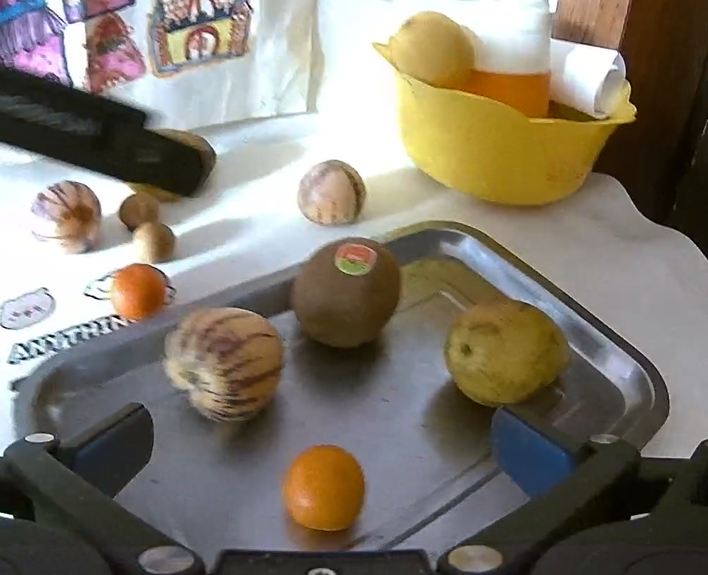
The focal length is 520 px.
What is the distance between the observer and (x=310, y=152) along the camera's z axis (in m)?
0.44

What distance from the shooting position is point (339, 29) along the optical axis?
41.9 cm

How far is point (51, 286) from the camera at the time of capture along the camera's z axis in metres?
0.29

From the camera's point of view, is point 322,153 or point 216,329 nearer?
point 216,329

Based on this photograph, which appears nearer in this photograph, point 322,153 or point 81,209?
point 81,209

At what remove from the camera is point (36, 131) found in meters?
0.11

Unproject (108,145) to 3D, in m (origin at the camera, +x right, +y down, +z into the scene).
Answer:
(-0.068, -0.040, 0.132)

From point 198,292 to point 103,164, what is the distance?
0.591 ft

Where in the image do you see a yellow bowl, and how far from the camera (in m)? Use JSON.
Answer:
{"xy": [500, 149], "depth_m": 0.343}

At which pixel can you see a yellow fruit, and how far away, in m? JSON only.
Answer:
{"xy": [507, 353], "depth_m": 0.228}

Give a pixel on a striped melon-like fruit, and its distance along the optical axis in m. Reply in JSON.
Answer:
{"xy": [223, 364], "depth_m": 0.212}

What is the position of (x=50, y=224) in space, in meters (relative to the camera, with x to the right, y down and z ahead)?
(-0.189, -0.039, 0.289)

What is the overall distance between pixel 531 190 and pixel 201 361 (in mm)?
271

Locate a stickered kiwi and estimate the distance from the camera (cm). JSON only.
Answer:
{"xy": [346, 300], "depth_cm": 25.4}

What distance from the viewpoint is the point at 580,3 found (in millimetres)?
404

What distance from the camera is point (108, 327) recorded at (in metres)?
0.28

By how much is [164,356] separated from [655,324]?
310 mm

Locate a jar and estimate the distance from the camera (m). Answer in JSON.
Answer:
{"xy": [517, 51], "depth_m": 0.336}

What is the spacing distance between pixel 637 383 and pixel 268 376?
200mm

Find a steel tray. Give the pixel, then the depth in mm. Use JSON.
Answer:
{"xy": [626, 360], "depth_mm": 269}

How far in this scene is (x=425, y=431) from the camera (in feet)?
0.81

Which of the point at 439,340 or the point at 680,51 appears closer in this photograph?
the point at 439,340

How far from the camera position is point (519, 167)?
352 millimetres
